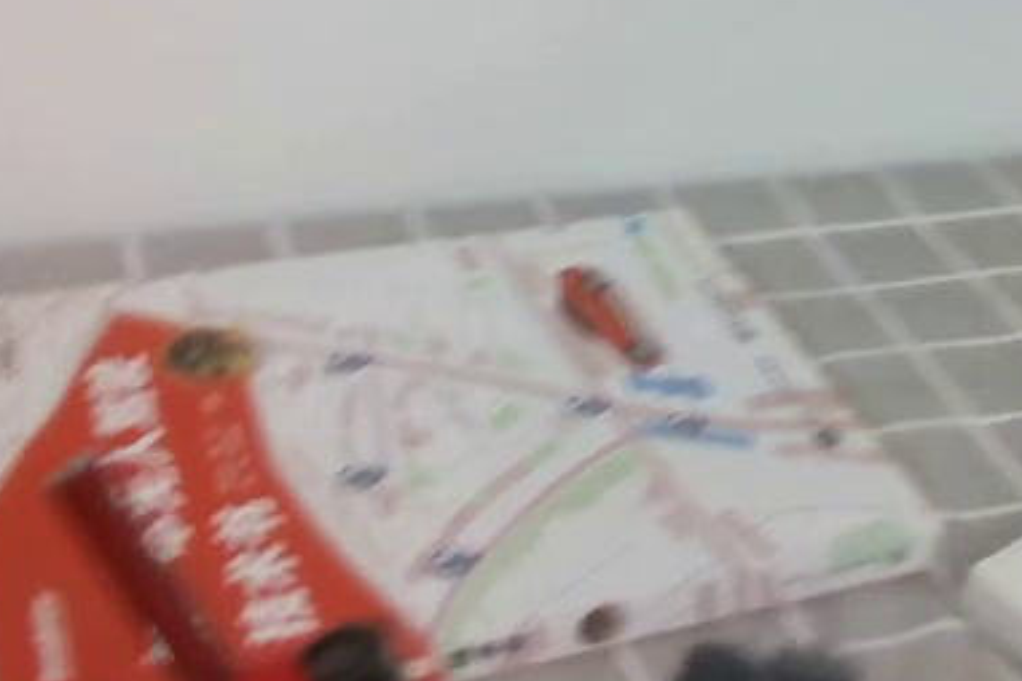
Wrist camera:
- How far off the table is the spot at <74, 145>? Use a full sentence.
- Relative to the table, the height of the spot at <74, 145> is 0.9 inches.
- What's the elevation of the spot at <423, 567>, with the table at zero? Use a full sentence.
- Relative to the table, the height of the spot at <423, 567> is 0.0 inches.
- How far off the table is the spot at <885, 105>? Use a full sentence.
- The spot at <885, 105> is 1.0 inches above the table.
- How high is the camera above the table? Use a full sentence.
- The camera is 10.8 inches above the table.
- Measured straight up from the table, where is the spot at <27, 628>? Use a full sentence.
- Measured up from the table, the spot at <27, 628> is at 0.0 inches.
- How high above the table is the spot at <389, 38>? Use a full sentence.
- The spot at <389, 38> is 2.4 inches above the table.
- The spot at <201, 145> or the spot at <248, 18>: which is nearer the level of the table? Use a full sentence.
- Of the spot at <201, 145> and the spot at <248, 18>, the spot at <201, 145> is lower.
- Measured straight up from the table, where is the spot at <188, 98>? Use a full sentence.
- Measured up from the table, the spot at <188, 98> is at 1.5 inches.
